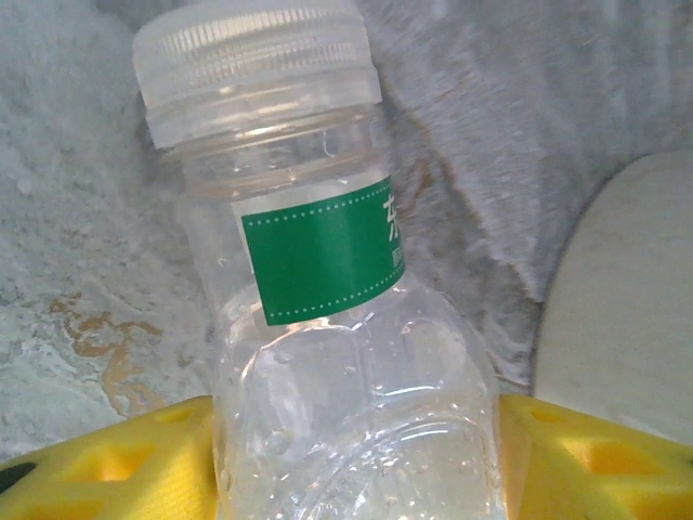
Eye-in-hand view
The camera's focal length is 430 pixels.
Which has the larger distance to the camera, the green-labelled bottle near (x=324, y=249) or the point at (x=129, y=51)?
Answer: The point at (x=129, y=51)
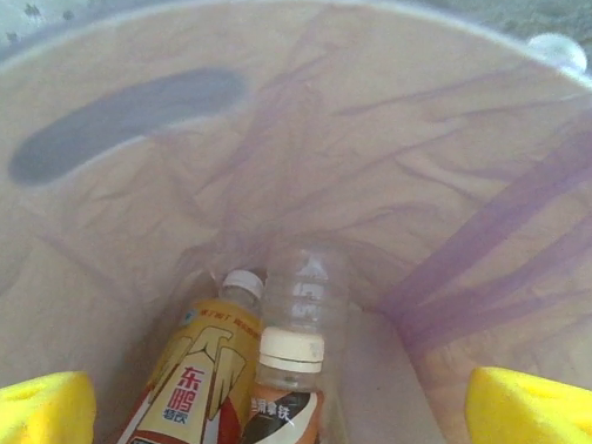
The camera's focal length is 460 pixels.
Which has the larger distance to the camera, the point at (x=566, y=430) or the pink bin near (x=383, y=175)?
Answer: The pink bin near (x=383, y=175)
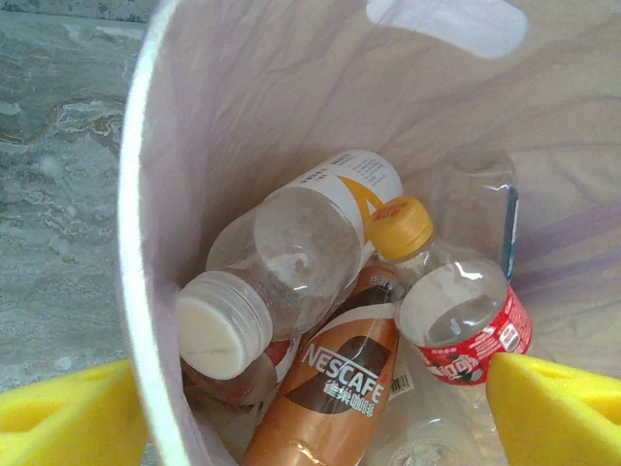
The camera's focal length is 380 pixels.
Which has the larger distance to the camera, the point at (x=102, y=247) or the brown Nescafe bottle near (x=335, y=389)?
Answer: The point at (x=102, y=247)
